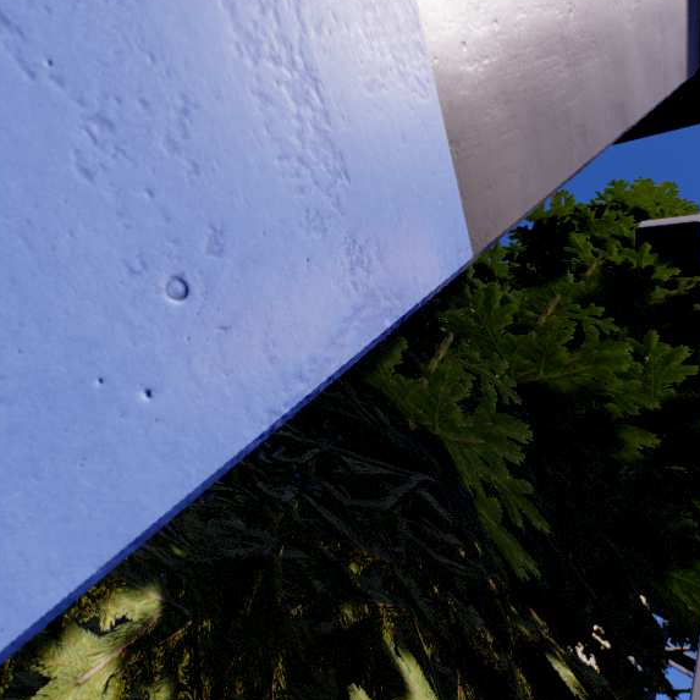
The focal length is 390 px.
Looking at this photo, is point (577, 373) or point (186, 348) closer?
point (186, 348)

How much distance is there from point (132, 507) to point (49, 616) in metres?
0.18

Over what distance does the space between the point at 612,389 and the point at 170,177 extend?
316cm

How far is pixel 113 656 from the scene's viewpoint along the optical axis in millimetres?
1895

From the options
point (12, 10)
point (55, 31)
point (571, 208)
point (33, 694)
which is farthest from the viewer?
point (571, 208)

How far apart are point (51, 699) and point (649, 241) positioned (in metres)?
6.58

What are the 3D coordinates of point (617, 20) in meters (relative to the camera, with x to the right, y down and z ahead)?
(1.47, -1.82, 2.12)

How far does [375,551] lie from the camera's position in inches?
137

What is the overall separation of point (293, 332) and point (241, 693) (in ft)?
9.25

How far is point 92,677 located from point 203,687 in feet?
2.64

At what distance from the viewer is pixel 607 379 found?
2863 mm

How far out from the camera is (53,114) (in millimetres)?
517

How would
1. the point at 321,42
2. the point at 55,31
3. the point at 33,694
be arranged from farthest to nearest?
the point at 33,694
the point at 321,42
the point at 55,31

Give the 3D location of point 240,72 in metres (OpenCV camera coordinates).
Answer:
(-0.20, -0.51, 0.69)

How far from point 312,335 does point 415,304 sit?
0.38 m

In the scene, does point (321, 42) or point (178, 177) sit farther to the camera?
point (321, 42)

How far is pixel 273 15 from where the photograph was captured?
0.72 meters

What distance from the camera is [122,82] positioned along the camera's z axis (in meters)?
0.57

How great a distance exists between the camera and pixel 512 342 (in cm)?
317

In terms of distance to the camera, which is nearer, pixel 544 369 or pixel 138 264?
pixel 138 264

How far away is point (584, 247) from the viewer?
6335 millimetres

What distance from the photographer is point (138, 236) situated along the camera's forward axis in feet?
1.99

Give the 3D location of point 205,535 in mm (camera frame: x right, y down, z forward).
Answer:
(-1338, 1713, 3663)
